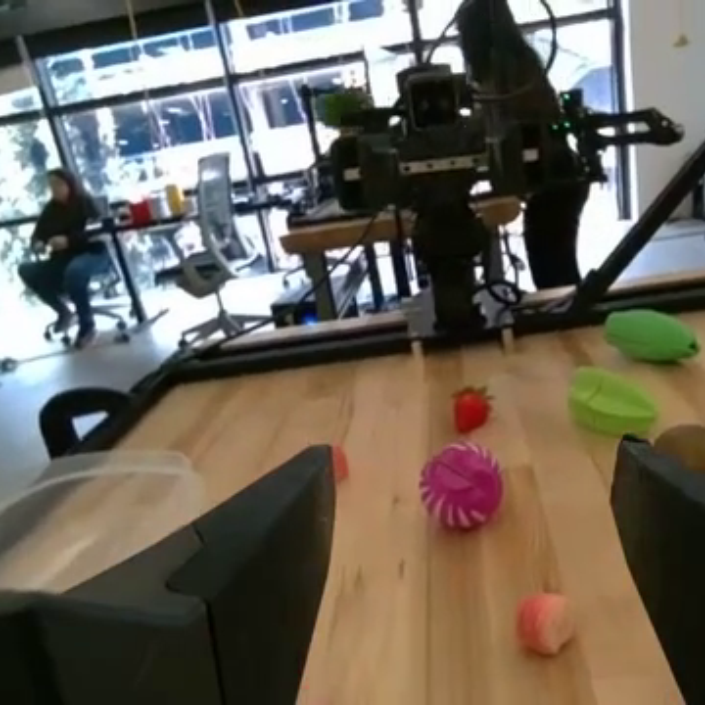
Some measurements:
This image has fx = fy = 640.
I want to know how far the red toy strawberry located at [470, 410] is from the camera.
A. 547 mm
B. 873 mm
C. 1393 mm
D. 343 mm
A. 547 mm
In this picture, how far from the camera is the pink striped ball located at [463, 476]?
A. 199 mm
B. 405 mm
B. 405 mm
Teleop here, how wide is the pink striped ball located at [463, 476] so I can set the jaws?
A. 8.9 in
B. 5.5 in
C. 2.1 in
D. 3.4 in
C. 2.1 in
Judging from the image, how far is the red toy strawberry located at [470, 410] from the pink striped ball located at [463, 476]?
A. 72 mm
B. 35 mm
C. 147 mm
C. 147 mm
